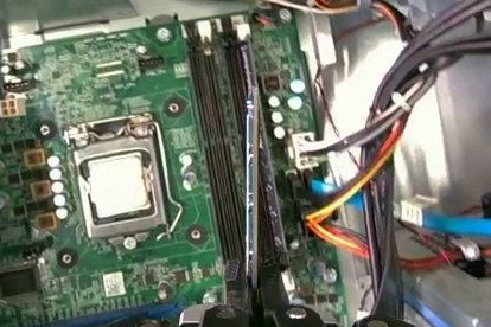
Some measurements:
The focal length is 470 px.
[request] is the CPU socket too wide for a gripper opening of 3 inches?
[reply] Nope.
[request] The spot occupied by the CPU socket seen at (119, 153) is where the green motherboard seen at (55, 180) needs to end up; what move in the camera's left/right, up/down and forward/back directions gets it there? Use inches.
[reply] right 1.5; up 0.6; back 0.0
